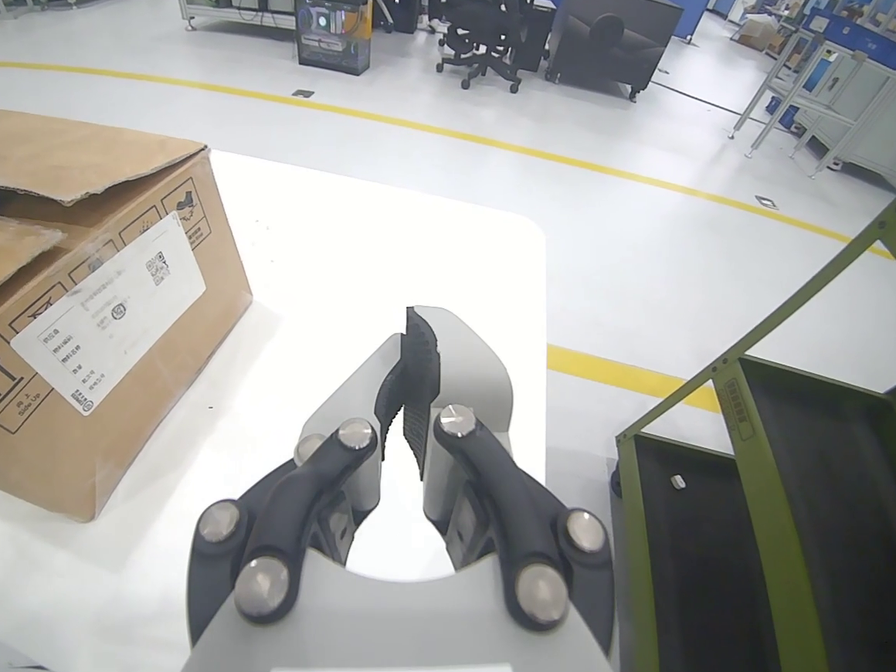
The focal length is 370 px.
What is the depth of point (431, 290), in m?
0.43
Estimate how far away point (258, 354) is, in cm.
35.9
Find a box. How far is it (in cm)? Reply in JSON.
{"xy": [86, 314], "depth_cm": 20.7}
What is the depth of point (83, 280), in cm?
20.1
